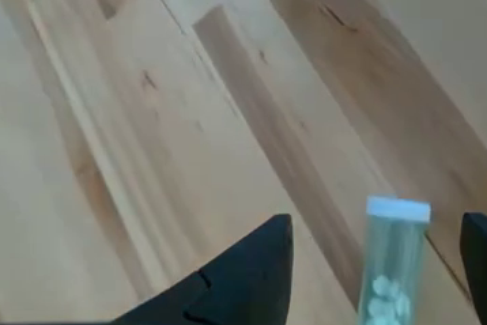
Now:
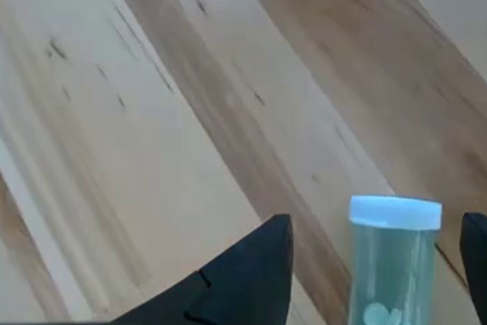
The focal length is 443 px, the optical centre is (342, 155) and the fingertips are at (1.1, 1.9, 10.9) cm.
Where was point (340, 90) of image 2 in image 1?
[362, 121]
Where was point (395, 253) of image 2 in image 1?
[396, 239]
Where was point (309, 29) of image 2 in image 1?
[341, 76]
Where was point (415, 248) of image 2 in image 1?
[410, 235]
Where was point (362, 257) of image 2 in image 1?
[372, 242]
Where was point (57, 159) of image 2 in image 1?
[146, 164]
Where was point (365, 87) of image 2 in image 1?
[380, 120]
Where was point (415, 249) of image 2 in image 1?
[410, 236]
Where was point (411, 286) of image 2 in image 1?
[407, 263]
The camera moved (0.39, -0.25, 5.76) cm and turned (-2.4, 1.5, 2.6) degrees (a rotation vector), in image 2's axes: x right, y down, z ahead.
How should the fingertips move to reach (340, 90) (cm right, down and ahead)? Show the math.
Same point in image 1: (362, 121)
Lens distortion: small
Without the rotation = (362, 121) rotated by (2.4, -1.5, -2.6) degrees = (348, 102)
Disparity in y = 102 − 90 = 12 px
Pixels from centre = 102 − 155 = -53 px
Depth = (focal length × move down − pixels from centre × move ahead) / disparity = (443 × (-0.25) − (-53) × 5.76) / 12 = (-110.75 − (-305.28)) / 12 = 194.53 / 12 = 16.2 cm
Right of the camera = (x − centre x) × depth / focal length = (340 − 342) × 16.2 / 443 = -0.1 cm
Down from the camera = (y − centre y) × depth / focal length = (90 − 155) × 16.2 / 443 = -2.4 cm
From the fingertips = (right, down, depth) − fingertips = (-0.1, -2.4, 16.2) − (1.1, 1.9, 10.9) = (-1.2, -4.3, 5.3) cm
Between the fingers? no
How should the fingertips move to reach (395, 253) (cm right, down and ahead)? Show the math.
Same point in image 1: (396, 239)
Lens distortion: small
Without the rotation = (396, 239) rotated by (2.4, -1.5, -2.6) degrees = (387, 217)
Disparity in y = 217 − 253 = -36 px
Pixels from centre = 217 − 155 = 62 px
Depth = (focal length × move down − pixels from centre × move ahead) / disparity = (443 × (-0.25) − 62 × 5.76) / (-36) = (-110.75 − 357.12) / (-36) = -467.87 / (-36) = 13.0 cm
Right of the camera = (x − centre x) × depth / focal length = (395 − 342) × 13.0 / 443 = 1.6 cm
Down from the camera = (y − centre y) × depth / focal length = (253 − 155) × 13.0 / 443 = 2.9 cm
From the fingertips = (right, down, depth) − fingertips = (1.6, 2.9, 13.0) − (1.1, 1.9, 10.9) = (0.5, 1.0, 2.1) cm
Between the fingers? no
